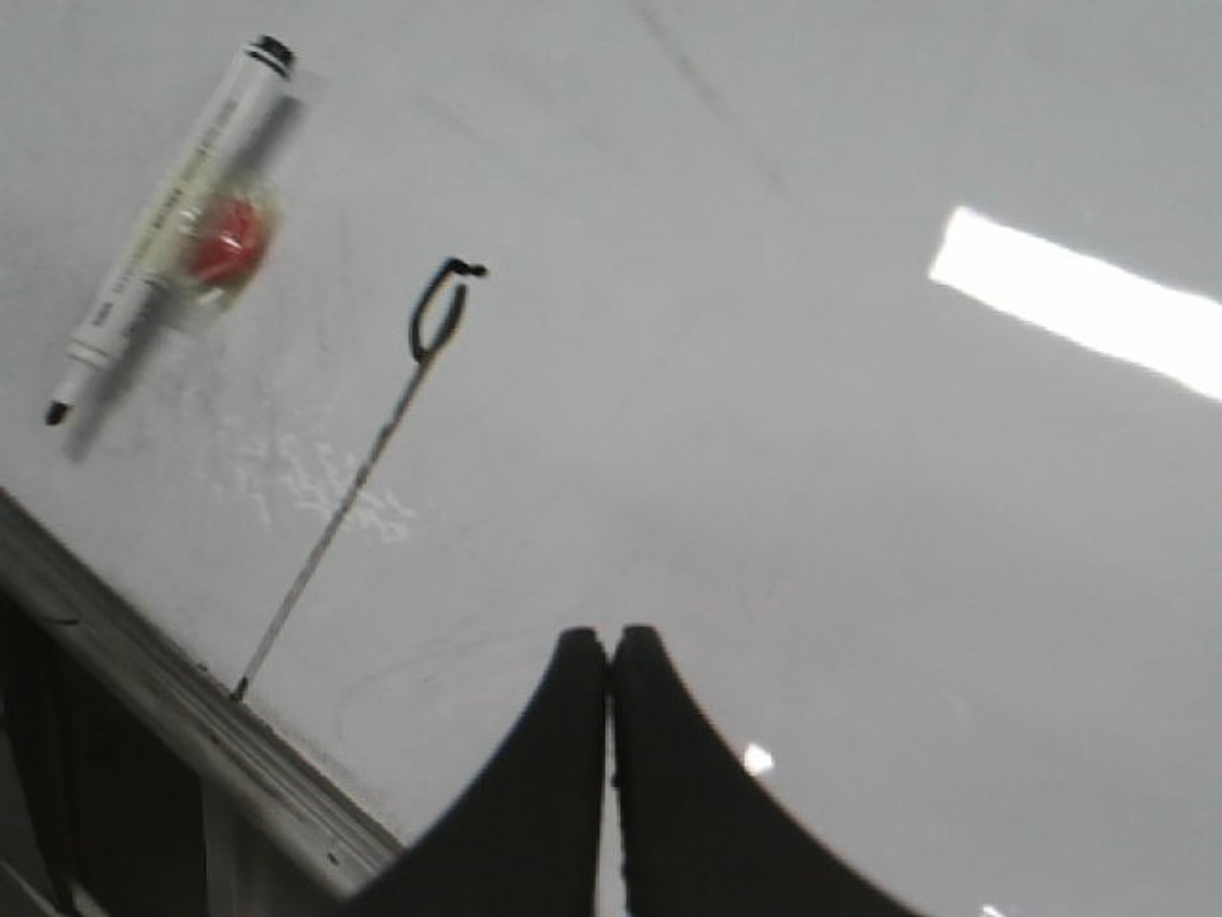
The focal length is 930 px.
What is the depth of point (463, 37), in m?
0.314
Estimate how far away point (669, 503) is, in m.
0.252
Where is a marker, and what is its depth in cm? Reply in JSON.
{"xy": [249, 94], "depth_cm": 31.9}
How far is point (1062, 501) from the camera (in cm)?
22.7
